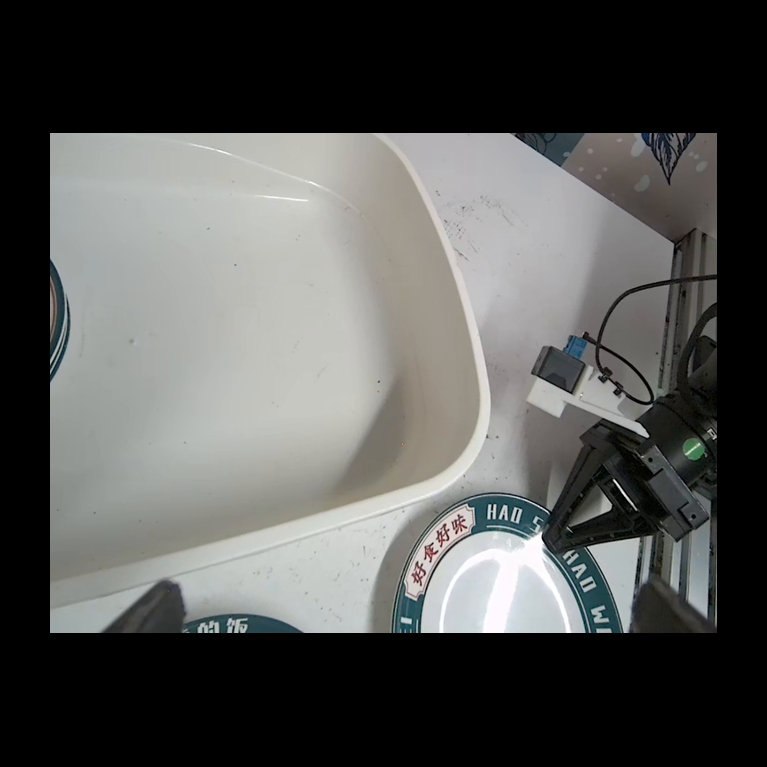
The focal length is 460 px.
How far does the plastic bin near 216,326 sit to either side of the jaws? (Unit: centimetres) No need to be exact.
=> left: 15 centimeters
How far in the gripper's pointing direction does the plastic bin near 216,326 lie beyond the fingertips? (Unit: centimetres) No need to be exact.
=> 27 centimeters
